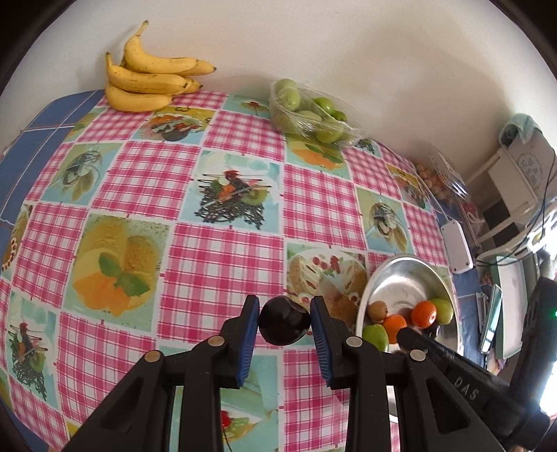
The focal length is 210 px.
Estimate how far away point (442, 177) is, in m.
0.38
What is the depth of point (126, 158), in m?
0.22
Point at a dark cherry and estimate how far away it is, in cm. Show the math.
Position in the image: (285, 321)
Opposite edges: (261, 309), (303, 336)
Size in pixels = √((303 − 261)² + (336 − 309)²) = 50 px
Real size ≈ 2.8 cm
Depth = focal length × real size ÷ size in pixels = 210 × 2.8 ÷ 50 = 11.8 cm
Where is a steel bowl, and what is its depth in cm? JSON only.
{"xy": [405, 280], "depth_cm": 27.7}
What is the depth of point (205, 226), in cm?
21.9
